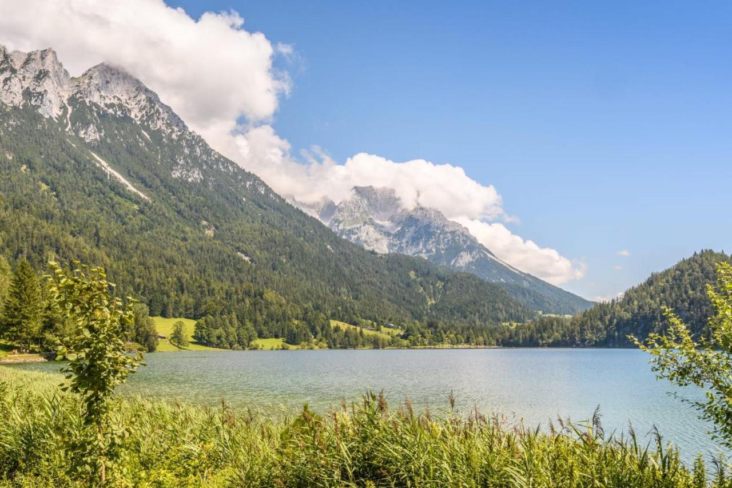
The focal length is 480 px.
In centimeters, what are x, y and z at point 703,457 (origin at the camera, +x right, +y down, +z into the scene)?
(2169, 1374, 3053)

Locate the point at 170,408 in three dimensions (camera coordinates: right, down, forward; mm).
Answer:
(-10335, 8686, 25156)

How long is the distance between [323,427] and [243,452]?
3.64m

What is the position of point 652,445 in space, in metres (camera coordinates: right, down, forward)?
(20.49, 14.45, 34.03)

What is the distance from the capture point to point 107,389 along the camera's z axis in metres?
11.3

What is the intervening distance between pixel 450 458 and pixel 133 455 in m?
10.5

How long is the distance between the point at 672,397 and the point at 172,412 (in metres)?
68.4

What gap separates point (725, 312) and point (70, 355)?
1649 cm

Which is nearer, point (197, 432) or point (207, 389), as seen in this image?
point (197, 432)

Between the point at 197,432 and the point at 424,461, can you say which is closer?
the point at 424,461

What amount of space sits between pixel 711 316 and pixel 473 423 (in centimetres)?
852

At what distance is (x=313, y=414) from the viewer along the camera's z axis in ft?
52.0

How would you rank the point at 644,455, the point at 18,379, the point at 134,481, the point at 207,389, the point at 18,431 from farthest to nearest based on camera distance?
1. the point at 207,389
2. the point at 18,379
3. the point at 18,431
4. the point at 134,481
5. the point at 644,455

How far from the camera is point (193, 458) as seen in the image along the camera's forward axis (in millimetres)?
15156

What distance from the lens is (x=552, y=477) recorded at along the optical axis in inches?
436

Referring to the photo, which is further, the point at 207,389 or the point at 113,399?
the point at 207,389

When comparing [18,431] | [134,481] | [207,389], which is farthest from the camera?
[207,389]

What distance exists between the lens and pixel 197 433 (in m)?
18.2

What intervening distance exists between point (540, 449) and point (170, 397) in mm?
45973

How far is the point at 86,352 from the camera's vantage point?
430 inches

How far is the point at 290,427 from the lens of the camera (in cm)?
1673

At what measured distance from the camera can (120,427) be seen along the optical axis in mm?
12102

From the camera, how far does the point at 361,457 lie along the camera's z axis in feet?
40.1
